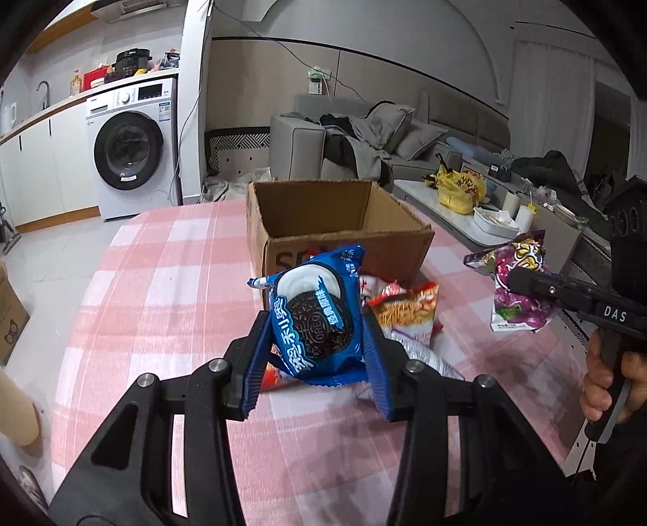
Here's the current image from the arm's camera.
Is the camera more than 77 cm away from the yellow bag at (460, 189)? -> Yes
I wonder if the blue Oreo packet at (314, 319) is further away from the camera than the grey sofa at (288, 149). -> No
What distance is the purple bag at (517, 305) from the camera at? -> 16.2 cm
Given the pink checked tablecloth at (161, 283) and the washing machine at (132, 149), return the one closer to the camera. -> The pink checked tablecloth
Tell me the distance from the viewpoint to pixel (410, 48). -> 196.2 cm
